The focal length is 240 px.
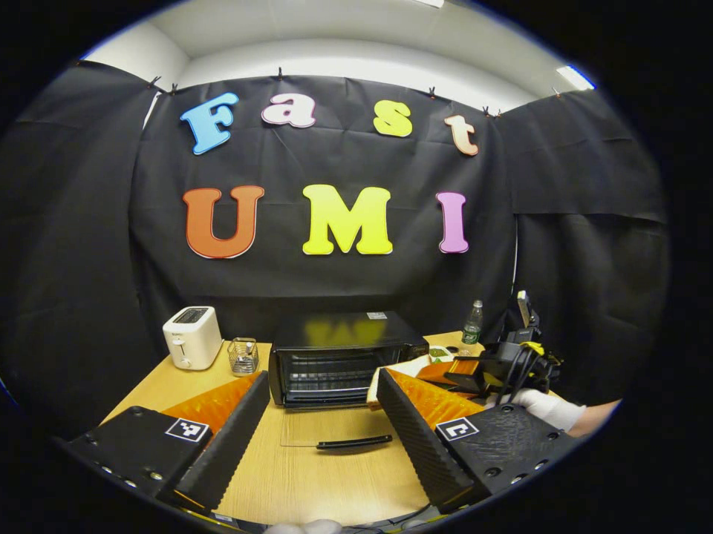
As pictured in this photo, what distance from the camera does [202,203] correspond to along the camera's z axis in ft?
2.195

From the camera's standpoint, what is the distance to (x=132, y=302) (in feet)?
1.874

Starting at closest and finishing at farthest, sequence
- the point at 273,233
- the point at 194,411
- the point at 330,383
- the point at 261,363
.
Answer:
the point at 194,411
the point at 330,383
the point at 261,363
the point at 273,233

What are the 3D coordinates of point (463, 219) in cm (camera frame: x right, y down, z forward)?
(45.4, -22.5, 91.4)

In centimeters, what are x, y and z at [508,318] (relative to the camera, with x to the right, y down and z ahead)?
(71.6, 25.9, 91.7)

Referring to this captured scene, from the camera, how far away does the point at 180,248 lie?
2.163ft

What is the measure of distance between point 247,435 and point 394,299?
0.812 m

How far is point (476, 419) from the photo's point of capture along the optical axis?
6.8 centimetres

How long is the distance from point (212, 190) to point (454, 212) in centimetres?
93.0

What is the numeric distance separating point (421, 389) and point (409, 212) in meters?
0.845

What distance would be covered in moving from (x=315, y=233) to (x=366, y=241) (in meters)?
0.184

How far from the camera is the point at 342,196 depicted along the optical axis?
0.809 m

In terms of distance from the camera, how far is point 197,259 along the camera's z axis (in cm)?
68.3

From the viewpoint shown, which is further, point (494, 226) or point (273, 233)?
point (494, 226)

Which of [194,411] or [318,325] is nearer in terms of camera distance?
[194,411]

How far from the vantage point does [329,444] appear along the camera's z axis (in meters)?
0.282

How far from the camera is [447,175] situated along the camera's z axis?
0.900m

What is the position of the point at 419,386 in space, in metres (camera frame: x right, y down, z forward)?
(0.037, 0.075, 0.113)

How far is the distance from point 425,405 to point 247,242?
77.0 cm

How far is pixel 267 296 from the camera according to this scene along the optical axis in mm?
753

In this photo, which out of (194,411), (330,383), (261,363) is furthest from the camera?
(261,363)

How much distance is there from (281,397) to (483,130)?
142.1 centimetres

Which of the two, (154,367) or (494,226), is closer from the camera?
(154,367)
